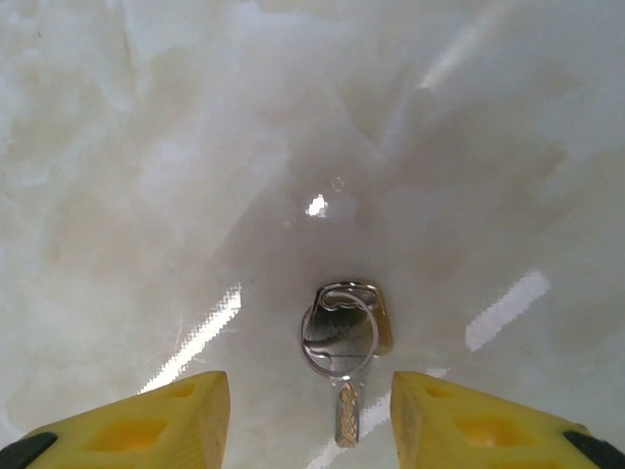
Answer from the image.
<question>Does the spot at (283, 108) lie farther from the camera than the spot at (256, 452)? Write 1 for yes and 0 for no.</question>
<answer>0</answer>
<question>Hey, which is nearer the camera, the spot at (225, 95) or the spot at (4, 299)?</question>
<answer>The spot at (225, 95)</answer>
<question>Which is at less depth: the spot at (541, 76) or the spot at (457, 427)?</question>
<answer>The spot at (457, 427)</answer>
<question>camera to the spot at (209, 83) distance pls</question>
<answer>10.2 centimetres</answer>
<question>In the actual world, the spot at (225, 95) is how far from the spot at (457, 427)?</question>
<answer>8.9 centimetres</answer>
